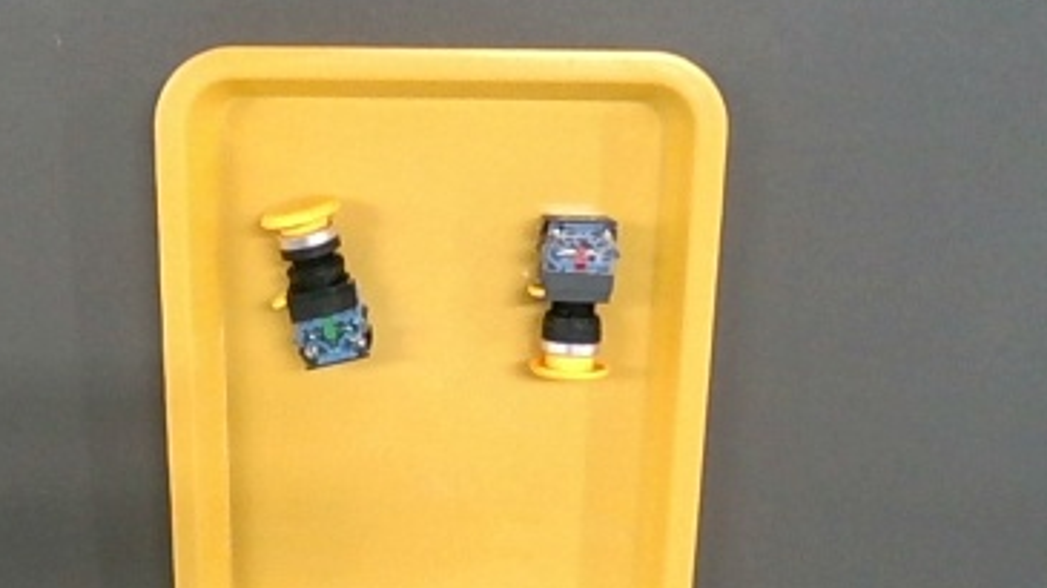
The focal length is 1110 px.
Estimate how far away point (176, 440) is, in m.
0.56
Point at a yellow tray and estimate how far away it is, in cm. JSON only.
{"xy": [425, 517], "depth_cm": 58.9}
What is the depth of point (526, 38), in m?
0.53
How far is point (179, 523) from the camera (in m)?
0.57
